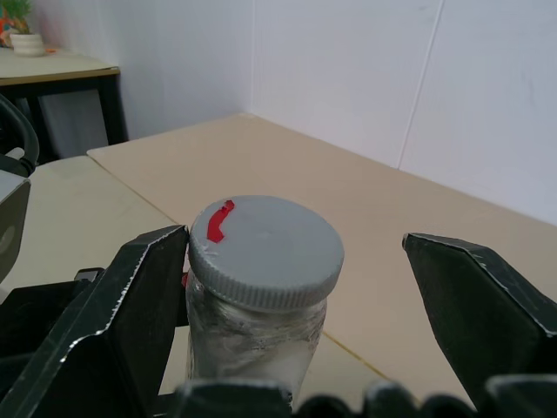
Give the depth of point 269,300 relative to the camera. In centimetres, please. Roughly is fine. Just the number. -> 7
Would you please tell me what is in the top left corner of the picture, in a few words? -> A green plant in a white pot
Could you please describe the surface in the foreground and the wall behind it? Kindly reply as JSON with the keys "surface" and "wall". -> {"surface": "light beige tabletop", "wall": "plain white wall"}
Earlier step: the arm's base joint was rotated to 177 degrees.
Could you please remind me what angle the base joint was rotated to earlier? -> 177 degrees
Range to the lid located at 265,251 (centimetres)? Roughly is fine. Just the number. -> 8
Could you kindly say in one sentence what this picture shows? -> A clear jar with a grey ribbed lid and a red mark on top is between the black jaws of a gripper, with beige tabletops and a white wall behind.
